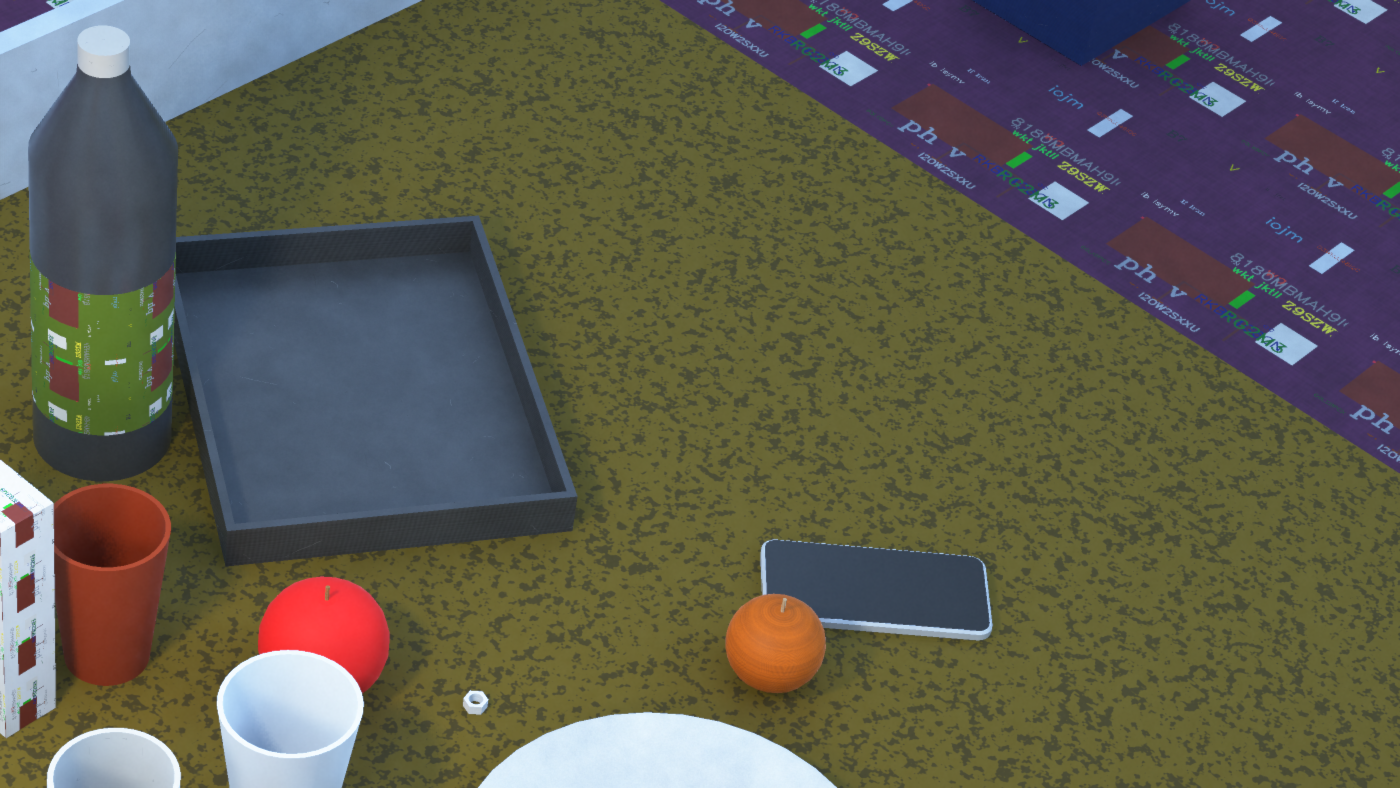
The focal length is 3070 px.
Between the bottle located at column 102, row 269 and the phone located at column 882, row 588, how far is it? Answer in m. The distance is about 0.53 m.
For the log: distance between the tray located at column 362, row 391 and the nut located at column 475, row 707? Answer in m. They're about 0.29 m apart.
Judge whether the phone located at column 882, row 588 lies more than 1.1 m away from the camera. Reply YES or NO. YES
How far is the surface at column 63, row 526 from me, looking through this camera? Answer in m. Maybe 1.79 m.
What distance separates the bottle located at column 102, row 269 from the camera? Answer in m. Close to 1.84 m.
